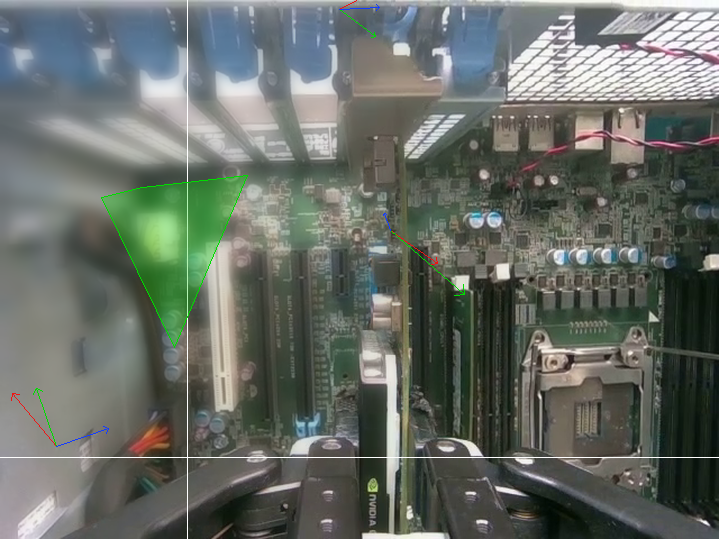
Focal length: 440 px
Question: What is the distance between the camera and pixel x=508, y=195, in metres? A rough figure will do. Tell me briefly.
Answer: Estimated at 0.23 m.

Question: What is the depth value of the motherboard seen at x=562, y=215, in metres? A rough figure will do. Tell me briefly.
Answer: About 0.24 m from the camera.

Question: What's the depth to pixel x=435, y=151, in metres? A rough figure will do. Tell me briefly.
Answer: About 0.20 m from the camera.

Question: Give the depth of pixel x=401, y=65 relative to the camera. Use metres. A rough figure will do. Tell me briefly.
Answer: I'd say 0.12 m.

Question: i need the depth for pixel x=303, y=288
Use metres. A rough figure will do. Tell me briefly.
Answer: Roughly 0.23 m from the viewpoint.

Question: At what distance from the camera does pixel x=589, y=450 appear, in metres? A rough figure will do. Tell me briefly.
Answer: Depth: 0.25 m.

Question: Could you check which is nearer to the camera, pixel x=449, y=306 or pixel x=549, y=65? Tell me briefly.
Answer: I'd say pixel x=549, y=65.

